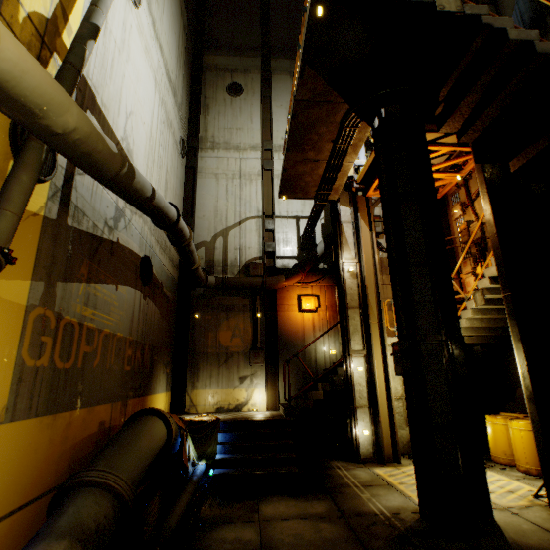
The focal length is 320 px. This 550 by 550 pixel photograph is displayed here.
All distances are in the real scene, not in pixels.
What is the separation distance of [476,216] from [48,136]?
13489 millimetres

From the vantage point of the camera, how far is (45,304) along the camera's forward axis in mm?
4376

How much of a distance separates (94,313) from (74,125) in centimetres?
374

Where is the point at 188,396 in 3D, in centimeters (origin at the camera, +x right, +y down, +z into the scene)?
(-317, 445, 1140)

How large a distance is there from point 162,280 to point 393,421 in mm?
8256

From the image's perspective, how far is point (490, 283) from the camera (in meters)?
9.09

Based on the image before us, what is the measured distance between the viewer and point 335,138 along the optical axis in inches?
322

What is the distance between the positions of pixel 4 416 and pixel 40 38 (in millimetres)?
4914

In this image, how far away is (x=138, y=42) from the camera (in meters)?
8.32

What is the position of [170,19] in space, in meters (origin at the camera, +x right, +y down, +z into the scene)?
(-3.74, -9.10, 11.67)

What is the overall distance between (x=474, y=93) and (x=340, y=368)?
7779mm

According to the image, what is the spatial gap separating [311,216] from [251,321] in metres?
4.61

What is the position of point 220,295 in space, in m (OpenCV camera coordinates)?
(-2.17, 0.83, 12.65)

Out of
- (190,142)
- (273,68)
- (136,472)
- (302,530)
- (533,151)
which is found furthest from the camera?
(273,68)

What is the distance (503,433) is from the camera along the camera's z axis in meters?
8.41

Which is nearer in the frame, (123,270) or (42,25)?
(42,25)

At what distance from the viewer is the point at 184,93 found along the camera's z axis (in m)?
14.0

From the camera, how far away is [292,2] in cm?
1796

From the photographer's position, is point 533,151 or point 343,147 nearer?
point 533,151

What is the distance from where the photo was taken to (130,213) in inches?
299

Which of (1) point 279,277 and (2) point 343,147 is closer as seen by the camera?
(2) point 343,147

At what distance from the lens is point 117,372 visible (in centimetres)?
672

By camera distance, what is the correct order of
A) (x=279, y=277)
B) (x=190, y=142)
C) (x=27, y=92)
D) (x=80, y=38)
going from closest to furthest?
1. (x=27, y=92)
2. (x=80, y=38)
3. (x=279, y=277)
4. (x=190, y=142)
